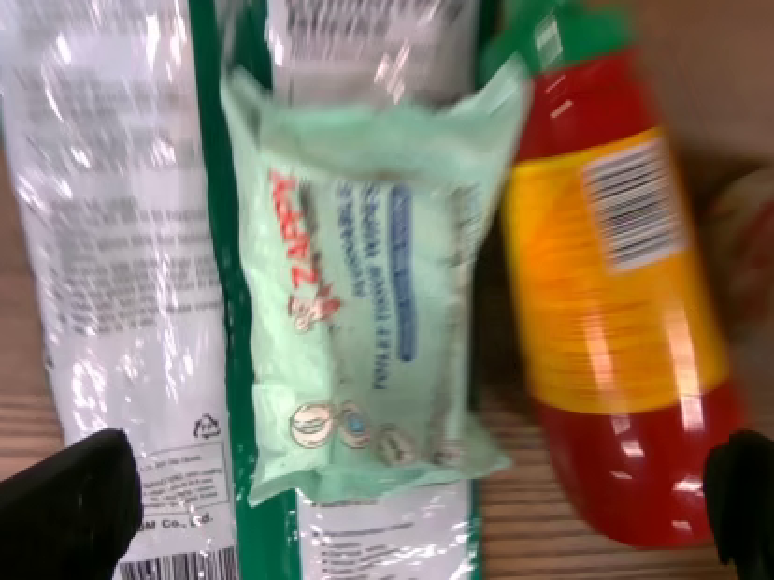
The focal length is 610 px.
To widen the gap between the green package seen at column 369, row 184 and the bottle seen at column 623, row 347 by moving only the bottle seen at column 623, row 347, should it be shoved left or right in the image?
A. right B. left

A

From the camera's perspective, should a hand pushing the bottle seen at column 623, row 347 sideways toward the gripper start on its right or left side?
A. right B. left

A

